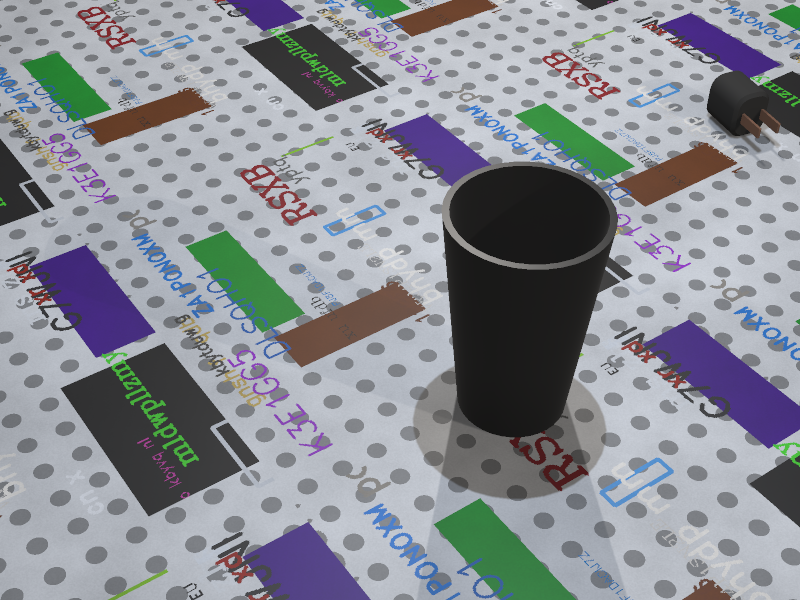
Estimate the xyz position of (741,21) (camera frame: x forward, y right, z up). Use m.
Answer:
(0.813, 0.222, 0.181)

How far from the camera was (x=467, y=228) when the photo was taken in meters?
0.517

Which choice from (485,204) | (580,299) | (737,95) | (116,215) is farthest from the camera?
(737,95)

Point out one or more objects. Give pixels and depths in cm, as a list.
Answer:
- cup (520, 304): 47.8 cm

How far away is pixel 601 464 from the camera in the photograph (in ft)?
1.736

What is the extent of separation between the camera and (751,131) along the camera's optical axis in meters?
0.696

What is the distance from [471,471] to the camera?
525 mm

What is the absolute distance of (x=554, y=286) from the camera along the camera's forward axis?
1.545 ft

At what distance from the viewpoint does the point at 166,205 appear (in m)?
0.660

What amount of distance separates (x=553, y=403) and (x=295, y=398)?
115 mm

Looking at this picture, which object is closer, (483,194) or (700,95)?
(483,194)

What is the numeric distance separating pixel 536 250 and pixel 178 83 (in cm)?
30.8

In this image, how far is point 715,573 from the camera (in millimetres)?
488

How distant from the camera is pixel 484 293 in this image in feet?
1.576

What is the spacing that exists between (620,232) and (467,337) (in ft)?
0.563

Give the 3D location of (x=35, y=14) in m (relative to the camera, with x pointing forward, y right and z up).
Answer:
(0.810, -0.237, 0.185)

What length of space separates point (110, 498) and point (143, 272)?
143mm

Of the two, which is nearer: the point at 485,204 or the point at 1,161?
the point at 485,204
